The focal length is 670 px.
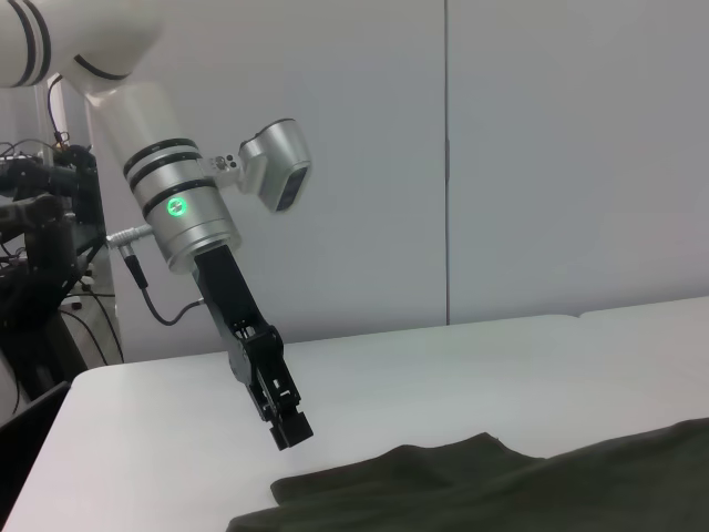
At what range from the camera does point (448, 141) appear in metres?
0.79

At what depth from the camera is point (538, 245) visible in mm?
854

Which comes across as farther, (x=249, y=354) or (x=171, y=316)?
(x=171, y=316)

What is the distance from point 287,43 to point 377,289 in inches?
11.98

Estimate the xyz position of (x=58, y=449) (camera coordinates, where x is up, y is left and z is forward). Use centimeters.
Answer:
(-15.3, 25.6, 57.2)

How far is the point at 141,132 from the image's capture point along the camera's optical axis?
45.6cm

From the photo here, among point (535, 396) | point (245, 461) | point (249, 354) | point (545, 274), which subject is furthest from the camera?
point (545, 274)

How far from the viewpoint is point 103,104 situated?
18.05 inches

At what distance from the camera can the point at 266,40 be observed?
0.72 meters

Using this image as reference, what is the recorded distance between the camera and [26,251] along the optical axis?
4.508 feet

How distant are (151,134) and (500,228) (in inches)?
19.51

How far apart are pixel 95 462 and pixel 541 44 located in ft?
2.09

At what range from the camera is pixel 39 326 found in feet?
5.22

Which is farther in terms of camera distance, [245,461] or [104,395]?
[104,395]

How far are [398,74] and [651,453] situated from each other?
470 mm

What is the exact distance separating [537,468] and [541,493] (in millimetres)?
27

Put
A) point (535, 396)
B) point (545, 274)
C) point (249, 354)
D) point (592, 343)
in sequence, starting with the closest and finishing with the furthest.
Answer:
point (249, 354), point (535, 396), point (592, 343), point (545, 274)

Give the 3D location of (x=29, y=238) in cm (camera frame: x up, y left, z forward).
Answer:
(6.0, 66.5, 135.9)

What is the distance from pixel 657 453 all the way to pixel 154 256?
0.55 m

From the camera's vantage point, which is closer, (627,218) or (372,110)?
(372,110)

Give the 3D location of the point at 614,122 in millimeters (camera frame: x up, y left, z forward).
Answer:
(180, -310, 829)

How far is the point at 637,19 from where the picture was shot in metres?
0.80

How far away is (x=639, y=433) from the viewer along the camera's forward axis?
54.6 cm
